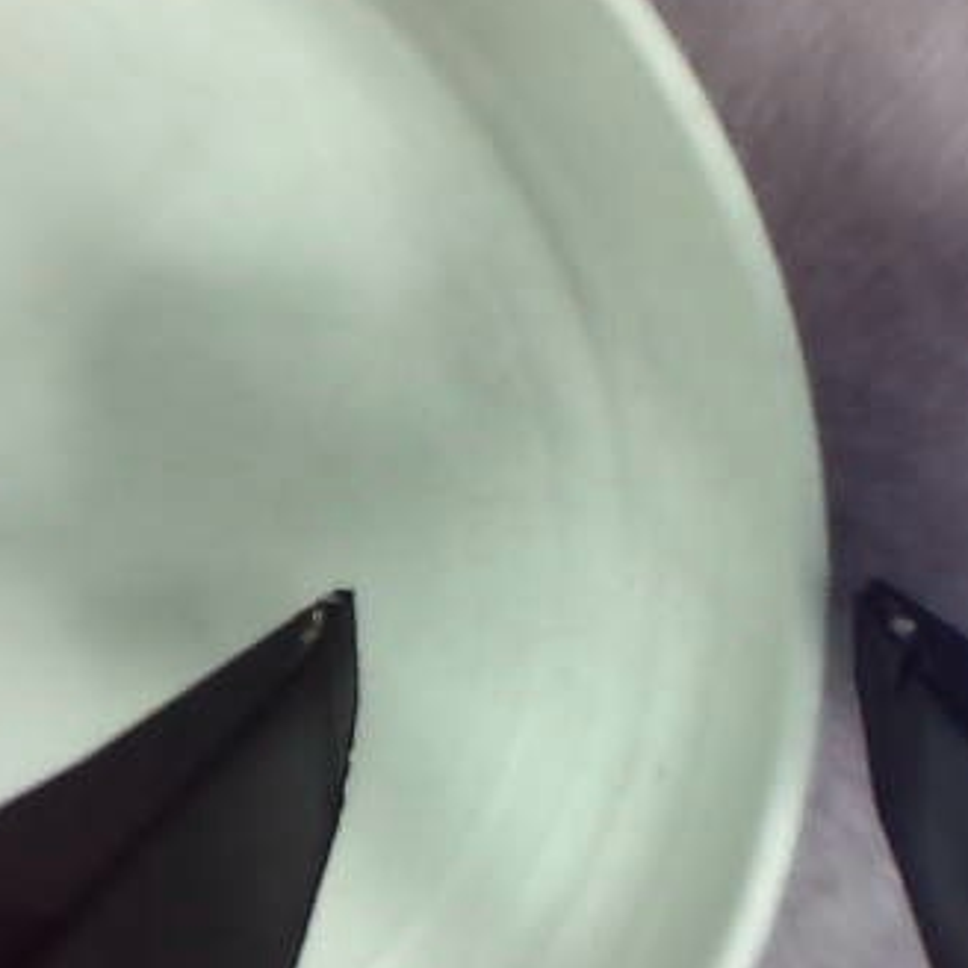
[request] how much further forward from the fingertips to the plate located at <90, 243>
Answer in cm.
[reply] Around 4.1 centimetres forward.
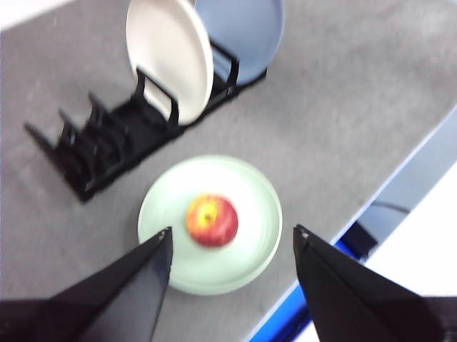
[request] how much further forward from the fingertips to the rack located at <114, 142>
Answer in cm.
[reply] Around 39.1 centimetres forward.
